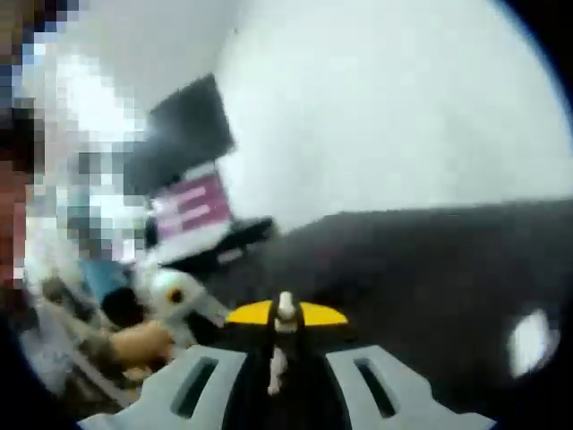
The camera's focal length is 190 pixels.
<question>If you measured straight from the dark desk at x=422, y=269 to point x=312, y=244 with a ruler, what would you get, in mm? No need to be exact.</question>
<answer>362</answer>
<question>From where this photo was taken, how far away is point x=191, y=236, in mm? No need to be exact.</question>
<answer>694</answer>
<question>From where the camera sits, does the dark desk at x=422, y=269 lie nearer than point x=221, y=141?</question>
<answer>Yes.</answer>
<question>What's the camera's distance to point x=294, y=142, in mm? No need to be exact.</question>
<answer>974</answer>
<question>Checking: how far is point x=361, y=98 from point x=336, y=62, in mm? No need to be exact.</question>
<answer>200</answer>
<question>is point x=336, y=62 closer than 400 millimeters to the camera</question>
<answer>No.</answer>
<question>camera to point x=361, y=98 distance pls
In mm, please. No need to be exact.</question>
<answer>570</answer>
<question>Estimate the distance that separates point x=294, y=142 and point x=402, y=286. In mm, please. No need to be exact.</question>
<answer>902</answer>
